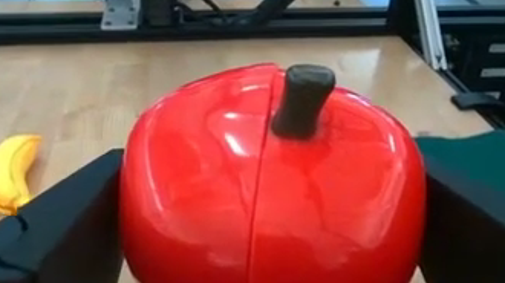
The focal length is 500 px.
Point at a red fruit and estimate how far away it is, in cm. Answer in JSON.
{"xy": [274, 178], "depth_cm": 7.7}
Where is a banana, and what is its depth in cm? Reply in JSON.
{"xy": [13, 156], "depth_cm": 42.7}
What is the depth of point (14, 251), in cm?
6.4
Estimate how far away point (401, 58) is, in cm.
68.4
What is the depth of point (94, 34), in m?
0.694
